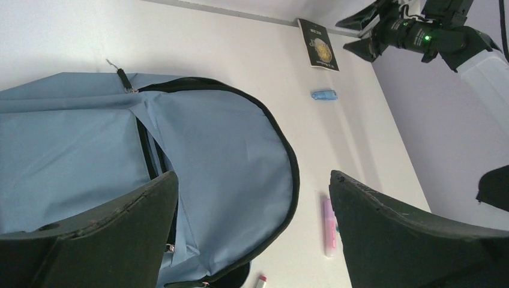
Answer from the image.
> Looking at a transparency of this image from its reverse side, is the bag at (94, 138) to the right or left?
right
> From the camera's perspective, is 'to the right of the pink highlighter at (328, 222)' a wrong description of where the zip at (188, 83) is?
yes
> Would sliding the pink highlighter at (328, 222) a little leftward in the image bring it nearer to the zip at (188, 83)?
yes
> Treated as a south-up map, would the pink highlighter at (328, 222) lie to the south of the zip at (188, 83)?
no
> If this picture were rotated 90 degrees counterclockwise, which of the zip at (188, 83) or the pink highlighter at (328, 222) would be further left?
the zip
